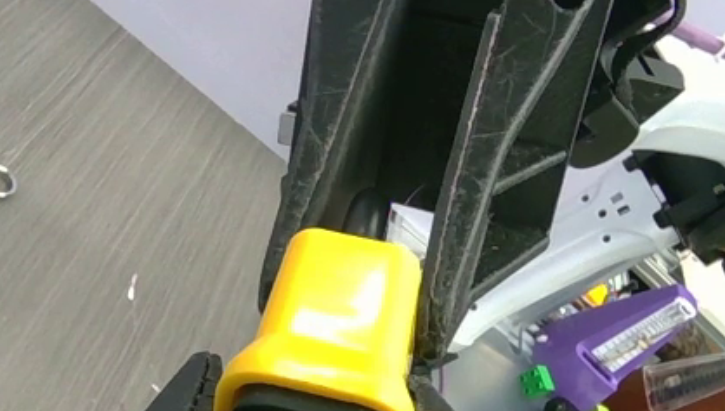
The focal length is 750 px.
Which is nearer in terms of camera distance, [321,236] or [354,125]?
[321,236]

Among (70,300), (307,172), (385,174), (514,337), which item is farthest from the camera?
(514,337)

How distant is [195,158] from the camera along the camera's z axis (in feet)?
2.49

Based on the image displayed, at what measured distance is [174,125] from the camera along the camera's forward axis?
0.77m

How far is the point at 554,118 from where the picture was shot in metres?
0.18

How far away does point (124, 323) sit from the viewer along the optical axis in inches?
23.04

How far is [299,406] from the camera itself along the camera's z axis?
101 millimetres

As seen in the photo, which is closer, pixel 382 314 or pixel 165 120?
pixel 382 314

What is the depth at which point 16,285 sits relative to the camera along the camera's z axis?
54.0 cm

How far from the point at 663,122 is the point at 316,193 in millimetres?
296

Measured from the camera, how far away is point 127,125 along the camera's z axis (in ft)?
2.36

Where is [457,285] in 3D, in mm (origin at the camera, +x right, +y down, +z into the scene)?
(17, 15, 139)

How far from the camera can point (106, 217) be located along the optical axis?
25.11 inches

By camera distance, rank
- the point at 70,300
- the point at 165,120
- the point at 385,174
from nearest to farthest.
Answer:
the point at 385,174 → the point at 70,300 → the point at 165,120

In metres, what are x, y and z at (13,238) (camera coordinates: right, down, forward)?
(-0.268, 0.025, 0.562)

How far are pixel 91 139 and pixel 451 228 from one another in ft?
1.97

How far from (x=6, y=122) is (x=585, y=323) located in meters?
0.70

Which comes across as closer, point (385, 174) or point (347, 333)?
point (347, 333)

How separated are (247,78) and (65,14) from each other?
0.656ft

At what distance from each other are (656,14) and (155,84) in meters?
0.60

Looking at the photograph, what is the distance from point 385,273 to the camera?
119mm

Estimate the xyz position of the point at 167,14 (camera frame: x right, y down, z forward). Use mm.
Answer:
(-212, -203, 826)

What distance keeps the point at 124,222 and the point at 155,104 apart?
6.52 inches
